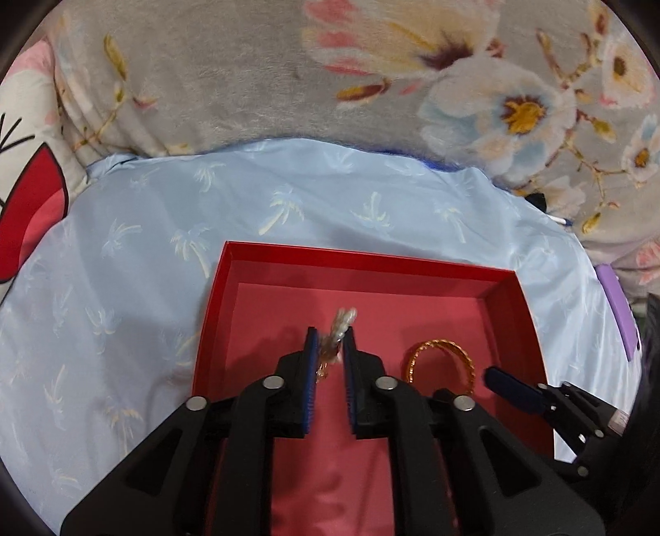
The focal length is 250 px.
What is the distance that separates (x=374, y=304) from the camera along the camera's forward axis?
0.199 m

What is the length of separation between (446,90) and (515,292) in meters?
0.214

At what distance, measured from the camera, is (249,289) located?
188 millimetres

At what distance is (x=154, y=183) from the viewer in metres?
0.222

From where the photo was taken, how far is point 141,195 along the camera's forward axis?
20.8cm

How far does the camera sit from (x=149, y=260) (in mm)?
176

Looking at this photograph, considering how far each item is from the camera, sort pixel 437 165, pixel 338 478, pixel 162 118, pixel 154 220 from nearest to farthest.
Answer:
1. pixel 338 478
2. pixel 154 220
3. pixel 162 118
4. pixel 437 165

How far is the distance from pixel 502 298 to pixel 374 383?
0.621ft

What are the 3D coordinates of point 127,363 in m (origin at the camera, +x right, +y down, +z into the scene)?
(-0.150, 0.071, 0.133)

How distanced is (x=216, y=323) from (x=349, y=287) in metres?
0.102

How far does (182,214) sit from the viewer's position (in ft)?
0.671

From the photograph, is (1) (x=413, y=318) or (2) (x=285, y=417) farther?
(1) (x=413, y=318)

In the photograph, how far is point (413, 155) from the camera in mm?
292

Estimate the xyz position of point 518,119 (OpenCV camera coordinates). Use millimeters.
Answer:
(228, -179, 203)

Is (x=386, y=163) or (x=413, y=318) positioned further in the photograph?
(x=386, y=163)

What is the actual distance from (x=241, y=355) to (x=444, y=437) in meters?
0.141

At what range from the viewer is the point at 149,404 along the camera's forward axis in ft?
0.407

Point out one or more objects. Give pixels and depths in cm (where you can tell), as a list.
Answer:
- grey floral blanket (231, 83): 20.0 cm
- light blue cloth (124, 248): 17.5 cm
- pearl bracelet (340, 326)
